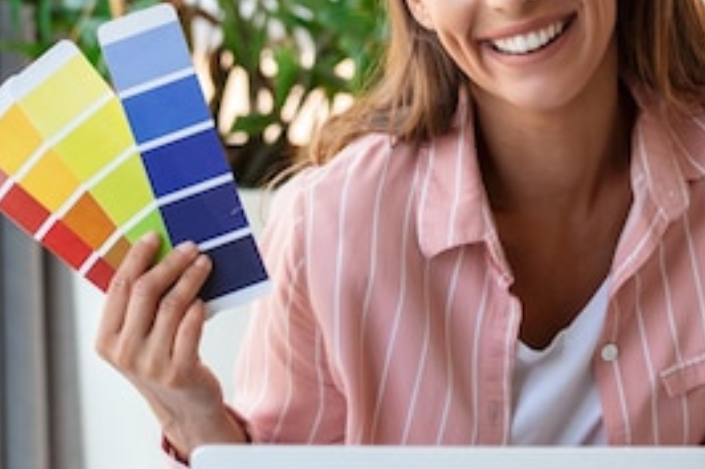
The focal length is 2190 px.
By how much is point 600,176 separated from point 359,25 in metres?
1.05

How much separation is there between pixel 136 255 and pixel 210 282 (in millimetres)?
54

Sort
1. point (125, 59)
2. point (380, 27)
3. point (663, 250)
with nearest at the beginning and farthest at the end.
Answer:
1. point (125, 59)
2. point (663, 250)
3. point (380, 27)

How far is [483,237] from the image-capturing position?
1812 mm

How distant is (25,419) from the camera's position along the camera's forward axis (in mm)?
3295

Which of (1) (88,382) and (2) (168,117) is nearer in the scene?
(2) (168,117)

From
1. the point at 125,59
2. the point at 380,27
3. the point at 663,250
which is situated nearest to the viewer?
the point at 125,59

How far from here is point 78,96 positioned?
4.49ft

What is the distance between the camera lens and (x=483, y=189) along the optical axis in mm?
1863

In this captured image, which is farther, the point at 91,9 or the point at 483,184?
the point at 91,9

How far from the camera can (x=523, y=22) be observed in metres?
1.77

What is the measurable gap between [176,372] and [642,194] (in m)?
0.45

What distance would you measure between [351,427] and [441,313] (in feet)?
0.40

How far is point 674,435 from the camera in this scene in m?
1.83

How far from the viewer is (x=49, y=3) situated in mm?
3018

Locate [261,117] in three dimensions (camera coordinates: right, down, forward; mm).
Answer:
(-123, -158, 2975)

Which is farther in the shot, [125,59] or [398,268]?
[398,268]

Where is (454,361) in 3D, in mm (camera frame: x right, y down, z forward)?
(85, 106, 1830)

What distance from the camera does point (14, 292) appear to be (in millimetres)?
3280

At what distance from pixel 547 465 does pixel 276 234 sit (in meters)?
0.72

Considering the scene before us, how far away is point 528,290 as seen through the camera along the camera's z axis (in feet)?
6.19

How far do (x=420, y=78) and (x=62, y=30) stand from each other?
1253mm

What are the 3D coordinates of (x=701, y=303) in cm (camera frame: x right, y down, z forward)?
(29, 6, 181)
